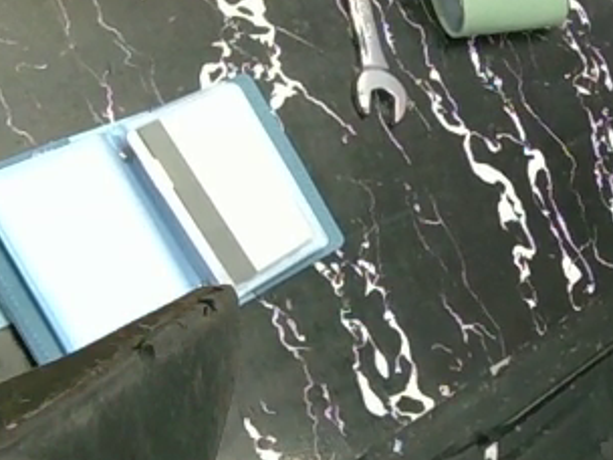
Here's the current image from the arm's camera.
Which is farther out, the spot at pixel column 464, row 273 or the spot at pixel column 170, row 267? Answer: spot at pixel column 464, row 273
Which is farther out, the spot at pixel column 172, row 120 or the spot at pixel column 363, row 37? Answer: spot at pixel column 363, row 37
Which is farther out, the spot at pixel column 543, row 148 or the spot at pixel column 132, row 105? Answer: spot at pixel column 543, row 148
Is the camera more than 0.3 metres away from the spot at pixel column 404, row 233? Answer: yes
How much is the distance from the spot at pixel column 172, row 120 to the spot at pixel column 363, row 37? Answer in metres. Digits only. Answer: 0.144
